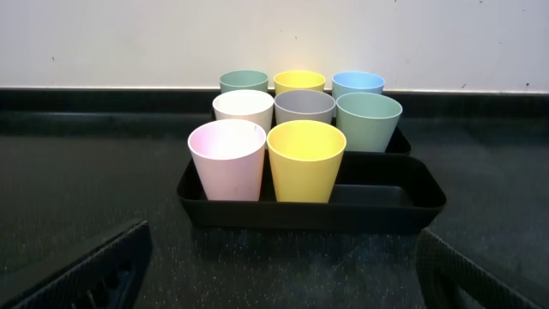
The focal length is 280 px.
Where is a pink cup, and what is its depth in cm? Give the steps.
Position in the image: (227, 141)
Edges: (226, 119), (226, 199)
Apparent span = 199 - 119 = 80 px
True span ≈ 8.5 cm
Distance = focal length × true span / apparent span = 280 × 8.5 / 80 = 29.8 cm
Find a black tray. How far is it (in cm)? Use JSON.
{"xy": [382, 177], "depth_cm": 33.9}
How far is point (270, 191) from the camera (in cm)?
33.2
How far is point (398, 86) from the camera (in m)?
0.472
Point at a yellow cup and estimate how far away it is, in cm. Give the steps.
Position in the image: (305, 142)
Edges: (306, 120), (306, 201)
Apparent span = 201 - 120 = 81 px
True span ≈ 8.9 cm
Distance = focal length × true span / apparent span = 280 × 8.9 / 81 = 30.8 cm
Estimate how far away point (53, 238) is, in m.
0.286
